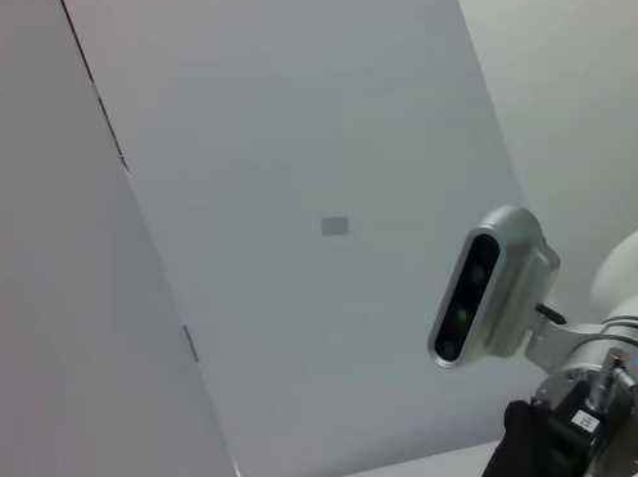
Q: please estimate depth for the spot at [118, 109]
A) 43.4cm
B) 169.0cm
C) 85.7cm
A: C)
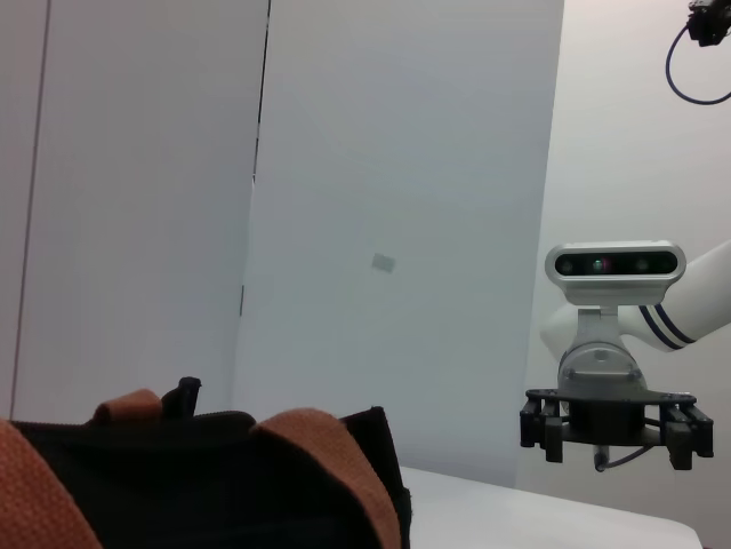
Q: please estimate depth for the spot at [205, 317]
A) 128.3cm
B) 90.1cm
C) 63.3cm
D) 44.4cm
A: B)
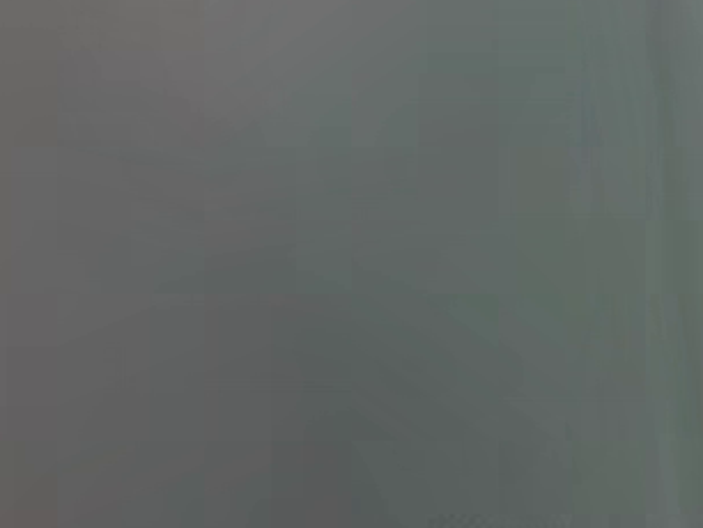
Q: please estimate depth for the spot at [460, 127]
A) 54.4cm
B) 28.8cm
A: A)
